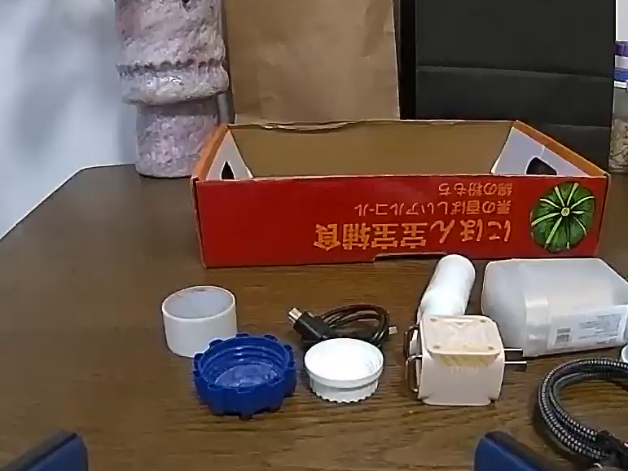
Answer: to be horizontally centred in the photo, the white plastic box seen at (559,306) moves left.
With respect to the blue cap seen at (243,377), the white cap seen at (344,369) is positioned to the right in the frame.
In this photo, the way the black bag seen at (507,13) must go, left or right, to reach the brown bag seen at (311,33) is left.
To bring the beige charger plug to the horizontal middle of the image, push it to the left.
